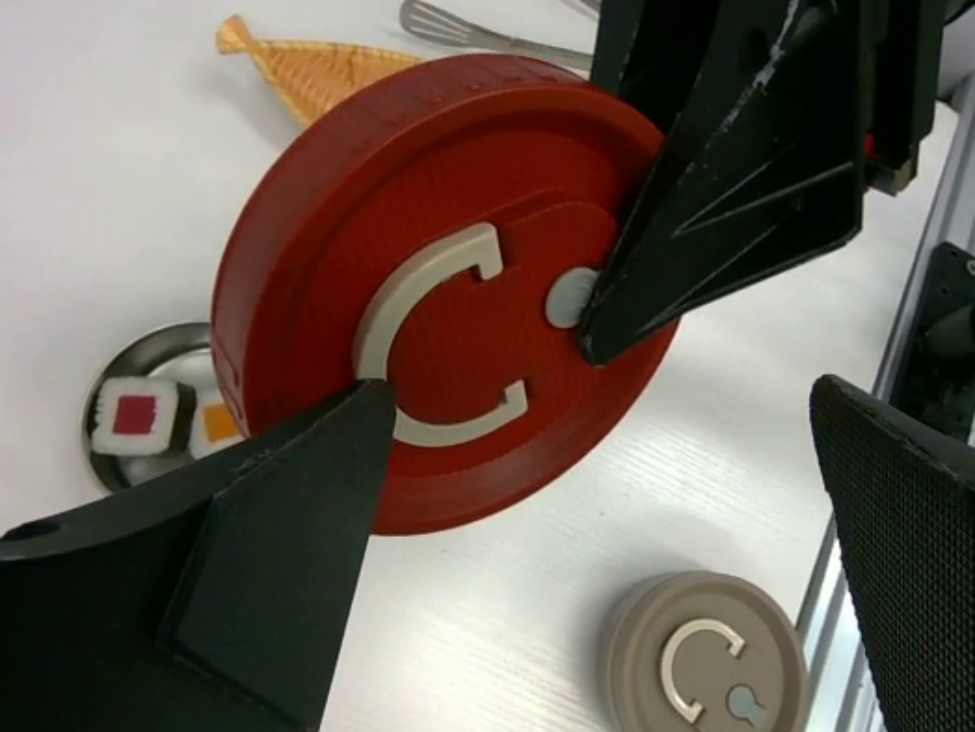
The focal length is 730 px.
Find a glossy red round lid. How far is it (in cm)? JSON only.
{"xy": [421, 244], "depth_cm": 14.1}
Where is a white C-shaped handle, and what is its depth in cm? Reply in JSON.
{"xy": [475, 248], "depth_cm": 14.6}
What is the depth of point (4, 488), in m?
0.402
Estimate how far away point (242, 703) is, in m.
0.090
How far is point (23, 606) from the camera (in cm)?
5.6
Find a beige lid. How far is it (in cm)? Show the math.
Pixel: (702, 658)
Edge pixels: (603, 659), (802, 659)
Apparent size = 802 - 603 = 199 px
Physical size ≈ 11.9 cm
Distance = focal length · physical size / apparent size = 730 · 11.9 / 199 = 43.7 cm
